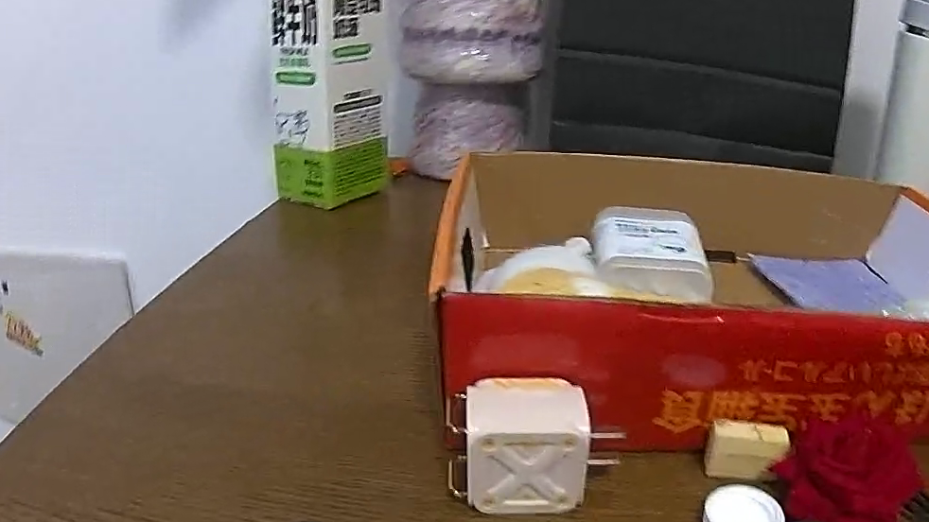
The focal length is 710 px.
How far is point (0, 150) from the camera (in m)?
0.742
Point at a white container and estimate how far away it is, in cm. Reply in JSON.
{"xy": [652, 252], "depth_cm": 37.9}
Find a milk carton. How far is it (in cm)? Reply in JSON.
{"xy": [331, 8], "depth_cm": 46.3}
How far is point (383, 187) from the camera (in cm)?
58.2
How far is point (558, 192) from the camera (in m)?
0.460
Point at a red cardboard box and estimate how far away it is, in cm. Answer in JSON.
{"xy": [657, 367], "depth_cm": 27.0}
